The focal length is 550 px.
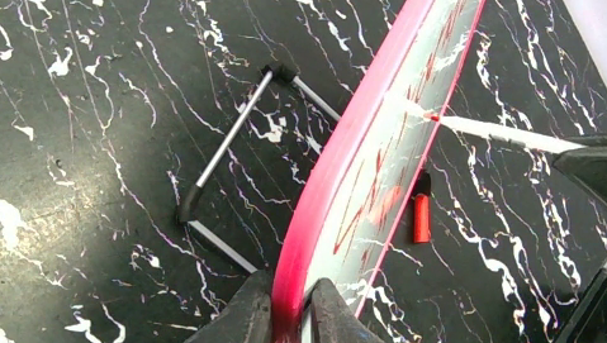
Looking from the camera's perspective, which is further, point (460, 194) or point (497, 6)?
point (497, 6)

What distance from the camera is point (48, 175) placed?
0.313 m

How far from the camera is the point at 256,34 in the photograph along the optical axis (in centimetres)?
42.9

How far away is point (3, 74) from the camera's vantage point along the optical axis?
0.315 m

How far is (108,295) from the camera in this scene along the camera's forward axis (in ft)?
1.025

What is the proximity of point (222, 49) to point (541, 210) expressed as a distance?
15.13 inches

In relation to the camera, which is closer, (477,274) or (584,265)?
(477,274)

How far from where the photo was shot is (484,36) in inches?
23.97

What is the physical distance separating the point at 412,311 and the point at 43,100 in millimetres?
311

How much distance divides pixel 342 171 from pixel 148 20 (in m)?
0.304

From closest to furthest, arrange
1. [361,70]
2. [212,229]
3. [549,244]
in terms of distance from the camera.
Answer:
[212,229], [361,70], [549,244]

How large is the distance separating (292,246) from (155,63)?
0.951 feet

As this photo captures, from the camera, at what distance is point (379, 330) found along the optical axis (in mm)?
415

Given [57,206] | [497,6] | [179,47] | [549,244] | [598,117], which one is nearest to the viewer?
[57,206]

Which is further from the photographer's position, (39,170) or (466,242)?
(466,242)

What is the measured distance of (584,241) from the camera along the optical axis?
62.0 centimetres

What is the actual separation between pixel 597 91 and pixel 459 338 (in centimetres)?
44.5

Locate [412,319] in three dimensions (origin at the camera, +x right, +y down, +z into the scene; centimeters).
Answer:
(8.9, 12.1, 43.9)

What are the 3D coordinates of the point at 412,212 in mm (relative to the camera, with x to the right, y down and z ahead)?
(94, 35, 471)

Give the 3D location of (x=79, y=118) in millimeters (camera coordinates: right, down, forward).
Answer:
(-135, -32, 333)

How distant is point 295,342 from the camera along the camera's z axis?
124mm

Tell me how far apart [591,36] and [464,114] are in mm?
326

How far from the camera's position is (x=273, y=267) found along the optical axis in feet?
1.245
